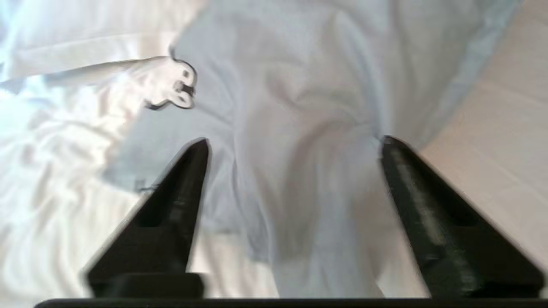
### How far does the camera sit from the point at (61, 209)?
40.8 cm

### I need to know: is the point at (59, 39) over 100 cm from the camera?
nope

### Range to the point at (520, 135)?
24.4 cm

